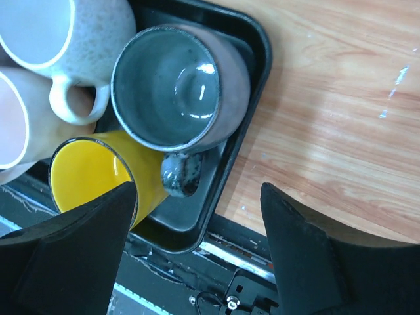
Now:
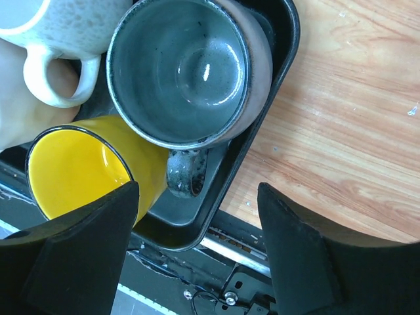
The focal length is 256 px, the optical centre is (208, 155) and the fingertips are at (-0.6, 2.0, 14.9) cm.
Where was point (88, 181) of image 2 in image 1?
[100, 188]
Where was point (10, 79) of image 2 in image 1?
[39, 103]
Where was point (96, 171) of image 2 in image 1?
[108, 180]
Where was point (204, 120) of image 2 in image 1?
[198, 131]
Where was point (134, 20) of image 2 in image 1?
[132, 51]
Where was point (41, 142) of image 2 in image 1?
[61, 151]
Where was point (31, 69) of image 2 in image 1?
[54, 94]
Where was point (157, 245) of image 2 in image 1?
[160, 249]
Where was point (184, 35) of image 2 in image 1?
[178, 61]
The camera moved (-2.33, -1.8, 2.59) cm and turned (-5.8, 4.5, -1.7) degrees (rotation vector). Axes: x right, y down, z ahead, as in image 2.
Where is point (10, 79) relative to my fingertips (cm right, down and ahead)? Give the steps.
Same point in image 1: (39, 103)
Lens distortion: small, but there's too little parallax to triangulate reliably
Depth ≈ 16.6 cm
Right of the camera ≈ -13.0 cm
Down from the camera ≈ -5.0 cm
Offset = (right, down, depth) − fingertips = (-13.0, -5.0, 16.6) − (-0.6, 2.0, 14.9) = (-12.4, -7.0, 1.7) cm
Between the fingers? no
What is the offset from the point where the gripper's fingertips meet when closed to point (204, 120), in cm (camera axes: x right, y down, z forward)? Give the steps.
Same point in image 1: (198, 131)
Lens distortion: small
Corrected for the turn = (198, 131) rotated by (5.8, -4.5, 1.7) degrees = (179, 104)
Shift in x = 179 − 204 = -25 px
Pixels from centre = 179 − 208 = -29 px
Depth = (focal length × move right − pixels from centre × move ahead) / shift = (256 × (-2.33) − (-29) × 2.59) / (-25) = (-596.48 − (-75.11)) / (-25) = -521.37 / (-25) = 20.9 cm
Right of the camera = (x − centre x) × depth / focal length = (204 − 208) × 20.9 / 256 = -0.3 cm
Down from the camera = (y − centre y) × depth / focal length = (120 − 155) × 20.9 / 256 = -2.9 cm
Offset = (right, down, depth) − fingertips = (-0.3, -2.9, 20.9) − (-0.6, 2.0, 14.9) = (0.3, -4.9, 6.0) cm
Between the fingers? no
